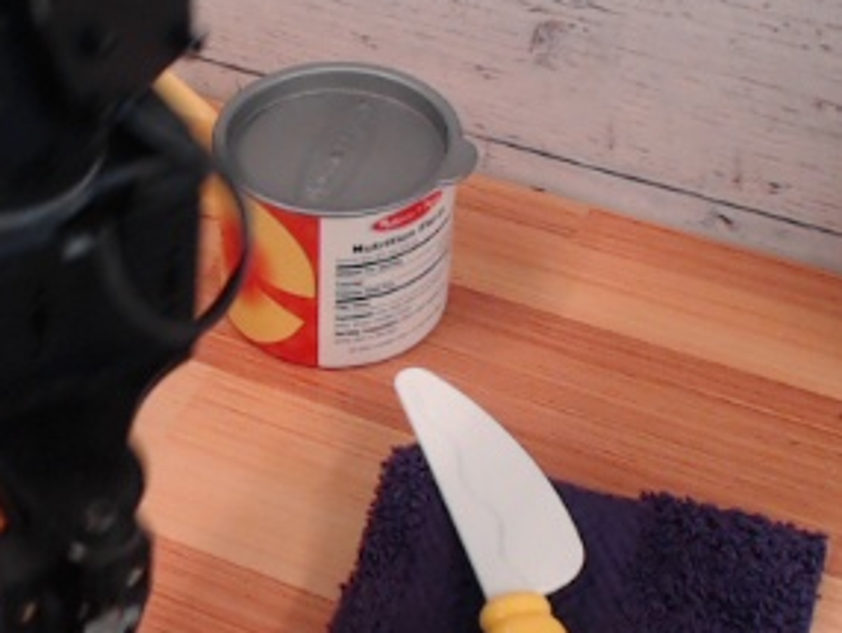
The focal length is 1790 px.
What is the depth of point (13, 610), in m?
0.30
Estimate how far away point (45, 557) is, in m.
0.30
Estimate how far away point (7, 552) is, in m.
0.30
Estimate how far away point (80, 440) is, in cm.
30.0
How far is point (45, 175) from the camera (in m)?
0.28
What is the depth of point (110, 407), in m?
0.31
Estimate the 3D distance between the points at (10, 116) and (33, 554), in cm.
7.7
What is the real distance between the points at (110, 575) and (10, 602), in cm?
1.9
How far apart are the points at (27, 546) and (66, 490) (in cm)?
1.6
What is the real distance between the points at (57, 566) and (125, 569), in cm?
1.5
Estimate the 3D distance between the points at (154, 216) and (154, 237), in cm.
0.4
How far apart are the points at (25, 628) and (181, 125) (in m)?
0.09
